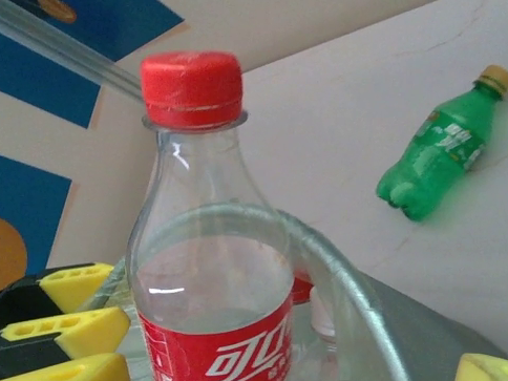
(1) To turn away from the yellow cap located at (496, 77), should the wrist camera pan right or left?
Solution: left
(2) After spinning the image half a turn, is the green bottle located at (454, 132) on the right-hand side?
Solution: no
